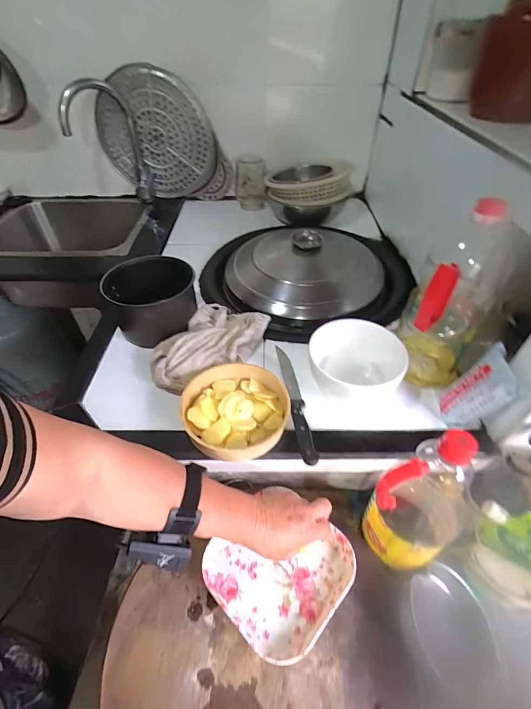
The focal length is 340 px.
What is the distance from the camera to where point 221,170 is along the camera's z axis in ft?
3.52

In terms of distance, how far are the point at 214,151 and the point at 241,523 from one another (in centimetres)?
102.8

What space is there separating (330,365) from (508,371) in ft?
0.87

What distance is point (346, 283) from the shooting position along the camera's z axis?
0.73 metres

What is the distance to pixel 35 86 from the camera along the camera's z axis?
3.119ft

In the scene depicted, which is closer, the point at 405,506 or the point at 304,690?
the point at 304,690

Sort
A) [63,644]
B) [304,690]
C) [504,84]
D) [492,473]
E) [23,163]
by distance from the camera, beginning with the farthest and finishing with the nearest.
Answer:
[23,163], [63,644], [504,84], [492,473], [304,690]

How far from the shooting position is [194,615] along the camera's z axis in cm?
43.8

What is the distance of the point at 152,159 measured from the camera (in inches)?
41.51

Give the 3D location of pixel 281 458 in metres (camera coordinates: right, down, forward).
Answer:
(0.024, 0.154, 0.495)

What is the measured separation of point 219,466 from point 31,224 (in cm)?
112.8

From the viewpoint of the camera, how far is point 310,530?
0.44 meters

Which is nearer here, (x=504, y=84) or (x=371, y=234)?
(x=504, y=84)

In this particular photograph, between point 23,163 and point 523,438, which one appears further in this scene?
point 23,163

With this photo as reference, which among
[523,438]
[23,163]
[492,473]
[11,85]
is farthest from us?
[23,163]

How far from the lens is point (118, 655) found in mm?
407

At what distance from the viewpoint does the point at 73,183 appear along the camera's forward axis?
1.14 meters

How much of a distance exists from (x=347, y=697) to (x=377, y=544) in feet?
0.56

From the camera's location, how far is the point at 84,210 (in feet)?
3.97

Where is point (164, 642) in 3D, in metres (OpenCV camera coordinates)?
(-0.126, 0.357, 0.417)

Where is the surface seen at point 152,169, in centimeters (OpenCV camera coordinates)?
(-36.4, -59.3, 107.8)

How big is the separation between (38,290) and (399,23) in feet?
6.01

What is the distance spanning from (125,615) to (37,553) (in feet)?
2.73
